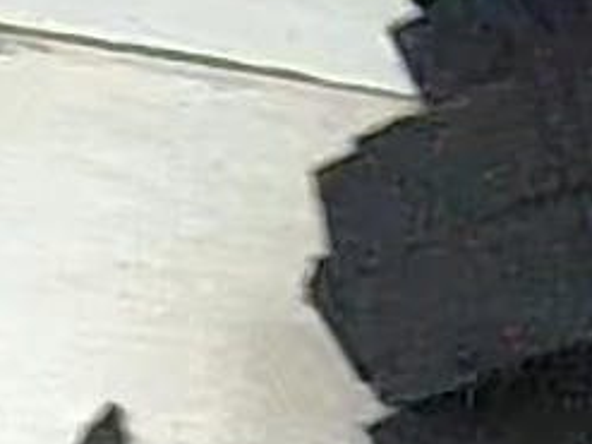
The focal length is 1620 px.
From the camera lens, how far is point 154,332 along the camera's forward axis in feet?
1.677

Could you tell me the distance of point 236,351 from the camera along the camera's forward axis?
50.6 centimetres

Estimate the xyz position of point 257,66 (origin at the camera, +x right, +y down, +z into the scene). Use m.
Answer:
(-0.013, -0.054, 0.558)

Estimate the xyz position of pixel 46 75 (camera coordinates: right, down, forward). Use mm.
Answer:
(-86, -50, 556)

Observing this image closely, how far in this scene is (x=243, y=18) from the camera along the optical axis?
1.857 ft

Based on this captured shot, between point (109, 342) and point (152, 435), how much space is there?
0.112ft

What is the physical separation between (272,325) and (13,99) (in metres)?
0.123

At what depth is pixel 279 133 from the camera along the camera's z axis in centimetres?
54.3

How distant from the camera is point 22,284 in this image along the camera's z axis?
51.9 cm

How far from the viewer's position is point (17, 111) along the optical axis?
549 millimetres

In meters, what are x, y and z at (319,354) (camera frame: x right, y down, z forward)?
(0.007, 0.040, 0.502)

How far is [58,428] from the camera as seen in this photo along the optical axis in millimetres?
497

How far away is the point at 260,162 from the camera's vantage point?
53.9 centimetres

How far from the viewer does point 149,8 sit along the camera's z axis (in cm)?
56.9

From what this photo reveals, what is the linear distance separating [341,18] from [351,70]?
0.072 feet
